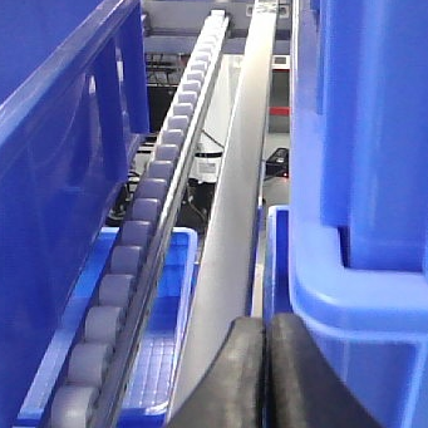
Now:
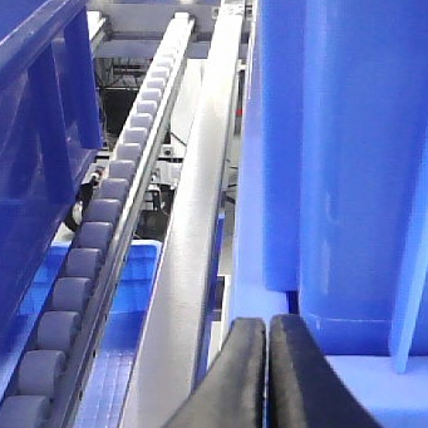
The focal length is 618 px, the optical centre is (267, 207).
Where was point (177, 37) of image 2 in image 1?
[214, 33]
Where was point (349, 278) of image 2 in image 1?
[392, 207]
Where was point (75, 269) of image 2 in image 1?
[131, 238]
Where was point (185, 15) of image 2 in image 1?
[220, 13]
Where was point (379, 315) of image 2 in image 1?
[415, 239]
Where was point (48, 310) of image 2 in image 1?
[108, 273]
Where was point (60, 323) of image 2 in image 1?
[121, 283]
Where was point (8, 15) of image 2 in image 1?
[67, 10]
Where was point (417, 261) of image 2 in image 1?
out of view
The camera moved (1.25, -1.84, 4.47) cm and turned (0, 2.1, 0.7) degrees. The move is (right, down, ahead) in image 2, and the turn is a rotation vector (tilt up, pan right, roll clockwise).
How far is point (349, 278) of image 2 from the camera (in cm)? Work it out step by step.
Match in image 1: (392, 207)
Lens distortion: small
With the camera's turn undone = (392, 207) rotated by (0, -2.1, -0.7) degrees = (369, 206)
Parallax in y = 206 - 278 = -72 px
Pixels from centre = 206 - 207 = -1 px
Depth = (focal length * move down - pixels from centre * move ahead) / parallax = (618 * (-1.84) - (-1) * 4.47) / (-72) = (-1137.12 - (-4.47)) / (-72) = -1132.65 / (-72) = 15.7 cm
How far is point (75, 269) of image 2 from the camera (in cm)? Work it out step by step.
Match in image 1: (131, 238)
Lens distortion: small
With the camera's turn undone = (131, 238) rotated by (0, -2.1, -0.7) degrees = (107, 240)
Parallax in x = 107 - 75 = 32 px
Pixels from centre = 107 - 267 = -160 px
Depth = (focal length * move right - pixels from centre * move ahead) / parallax = (618 * 1.25 - (-160) * 4.47) / 32 = (772.5 - (-715.2)) / 32 = 1487.7 / 32 = 46.5 cm
